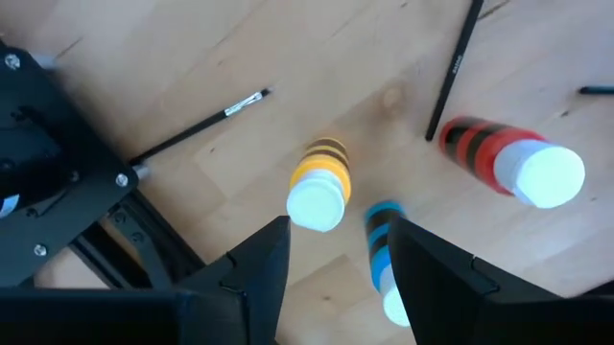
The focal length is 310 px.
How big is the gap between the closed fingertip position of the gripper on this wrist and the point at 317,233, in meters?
0.150

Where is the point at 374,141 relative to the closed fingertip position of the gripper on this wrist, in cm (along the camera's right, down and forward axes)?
(3.8, -4.5, 12.2)

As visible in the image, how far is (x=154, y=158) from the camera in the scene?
0.250m

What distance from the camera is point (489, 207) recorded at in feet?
0.781

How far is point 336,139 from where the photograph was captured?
233mm

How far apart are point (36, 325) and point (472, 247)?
0.272m

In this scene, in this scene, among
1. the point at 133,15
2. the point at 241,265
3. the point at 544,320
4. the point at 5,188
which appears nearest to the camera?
the point at 544,320

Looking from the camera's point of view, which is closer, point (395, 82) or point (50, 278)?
point (395, 82)

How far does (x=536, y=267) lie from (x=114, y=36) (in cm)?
37.2

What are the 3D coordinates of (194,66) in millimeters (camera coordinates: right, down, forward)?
(-85, -80, 226)

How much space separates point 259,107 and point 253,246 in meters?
0.168

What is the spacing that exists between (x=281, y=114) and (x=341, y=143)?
0.049 m

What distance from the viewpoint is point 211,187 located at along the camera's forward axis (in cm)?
25.3

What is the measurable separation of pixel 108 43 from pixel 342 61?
0.565ft

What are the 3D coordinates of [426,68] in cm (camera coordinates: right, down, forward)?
(8.0, -7.4, 21.3)

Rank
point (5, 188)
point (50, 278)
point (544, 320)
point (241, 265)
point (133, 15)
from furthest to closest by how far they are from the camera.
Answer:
point (50, 278), point (133, 15), point (5, 188), point (241, 265), point (544, 320)

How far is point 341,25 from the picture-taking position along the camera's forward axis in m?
0.210

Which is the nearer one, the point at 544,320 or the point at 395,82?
the point at 544,320

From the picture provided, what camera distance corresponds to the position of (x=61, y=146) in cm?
22.2

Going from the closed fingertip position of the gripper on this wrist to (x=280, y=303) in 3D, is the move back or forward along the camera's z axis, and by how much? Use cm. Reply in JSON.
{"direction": "back", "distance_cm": 1.8}

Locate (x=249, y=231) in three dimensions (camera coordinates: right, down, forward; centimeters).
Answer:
(-5.1, 4.7, 26.2)

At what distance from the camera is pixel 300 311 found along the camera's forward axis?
282 millimetres

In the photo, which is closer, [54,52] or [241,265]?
[241,265]

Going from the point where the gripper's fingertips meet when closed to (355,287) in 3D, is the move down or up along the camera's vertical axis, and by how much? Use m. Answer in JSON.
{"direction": "down", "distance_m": 0.078}

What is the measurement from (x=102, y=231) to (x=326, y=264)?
19.6 cm

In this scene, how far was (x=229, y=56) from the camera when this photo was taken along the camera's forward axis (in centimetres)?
22.2

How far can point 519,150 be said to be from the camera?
0.459 feet
